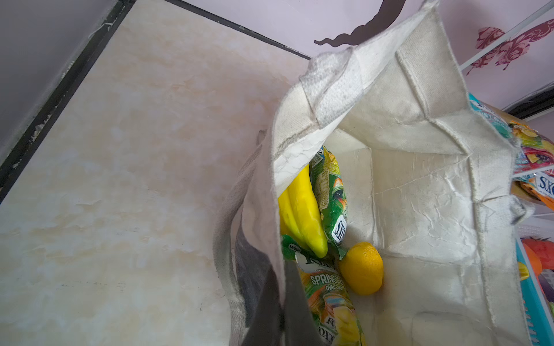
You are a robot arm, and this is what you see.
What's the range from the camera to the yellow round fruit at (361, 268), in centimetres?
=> 27.5cm
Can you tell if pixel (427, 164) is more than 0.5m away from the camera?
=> nope
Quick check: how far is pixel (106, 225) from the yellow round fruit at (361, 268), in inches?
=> 14.1in
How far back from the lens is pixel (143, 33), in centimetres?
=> 39.0cm
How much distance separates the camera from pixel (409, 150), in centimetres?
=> 26.0cm
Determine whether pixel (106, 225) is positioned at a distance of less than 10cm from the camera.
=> nope
